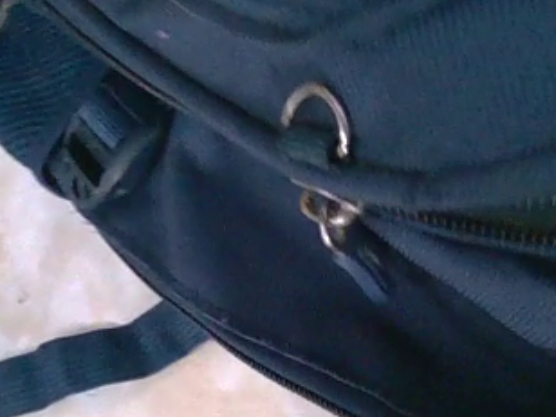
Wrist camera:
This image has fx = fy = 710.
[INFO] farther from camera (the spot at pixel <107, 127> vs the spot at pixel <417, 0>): the spot at pixel <107, 127>
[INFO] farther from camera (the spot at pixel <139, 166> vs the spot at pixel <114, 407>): the spot at pixel <114, 407>
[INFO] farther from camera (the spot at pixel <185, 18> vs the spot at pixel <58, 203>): the spot at pixel <58, 203>
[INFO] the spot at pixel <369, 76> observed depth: 0.112 m
